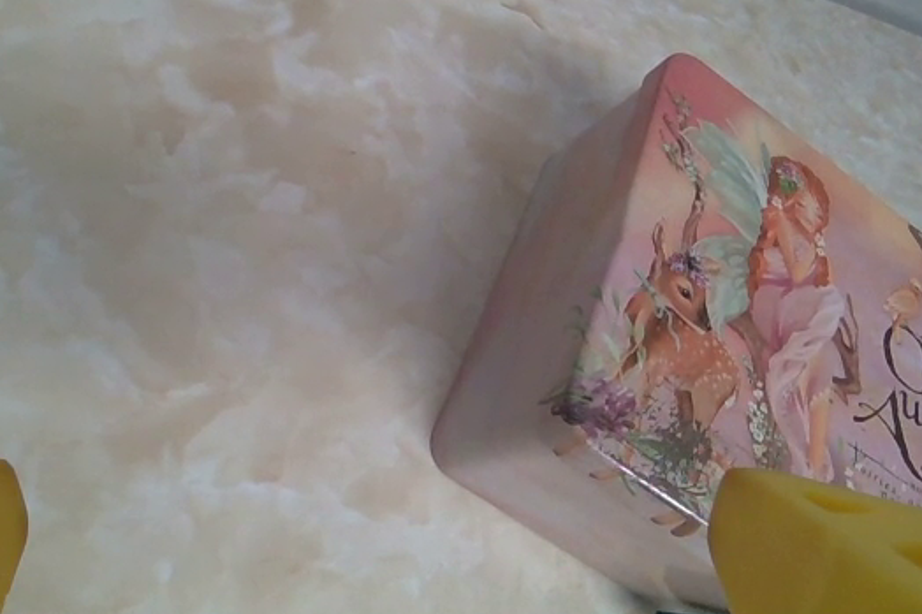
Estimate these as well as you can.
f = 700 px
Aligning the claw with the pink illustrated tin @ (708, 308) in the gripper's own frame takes 112 mm right and 45 mm down.
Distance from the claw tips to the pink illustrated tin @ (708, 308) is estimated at 175 mm.
